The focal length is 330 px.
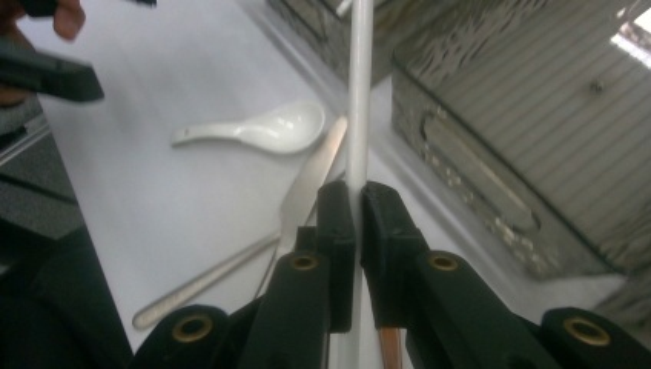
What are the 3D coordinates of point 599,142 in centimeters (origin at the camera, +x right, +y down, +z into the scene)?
(18.7, -2.9, 22.6)

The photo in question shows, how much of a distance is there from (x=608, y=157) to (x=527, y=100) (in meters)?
0.064

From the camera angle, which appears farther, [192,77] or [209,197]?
[192,77]

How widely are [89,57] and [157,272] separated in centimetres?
23.3

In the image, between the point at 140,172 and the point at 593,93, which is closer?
the point at 593,93

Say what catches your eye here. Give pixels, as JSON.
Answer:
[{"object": "chopstick", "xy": [358, 100]}]

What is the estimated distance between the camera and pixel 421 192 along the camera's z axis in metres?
0.234

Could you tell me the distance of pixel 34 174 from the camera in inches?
43.20

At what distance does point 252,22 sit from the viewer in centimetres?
31.0

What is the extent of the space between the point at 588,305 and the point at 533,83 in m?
0.155

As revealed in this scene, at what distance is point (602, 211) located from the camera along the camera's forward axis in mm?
211

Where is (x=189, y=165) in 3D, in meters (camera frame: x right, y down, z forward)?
(-0.110, -0.016, 0.270)

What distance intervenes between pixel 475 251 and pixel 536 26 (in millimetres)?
187

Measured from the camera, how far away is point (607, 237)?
8.09 inches

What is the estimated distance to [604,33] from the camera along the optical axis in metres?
0.251

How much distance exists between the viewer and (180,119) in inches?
11.28

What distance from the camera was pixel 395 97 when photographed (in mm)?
210

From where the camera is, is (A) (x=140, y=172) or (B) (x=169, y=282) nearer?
(B) (x=169, y=282)
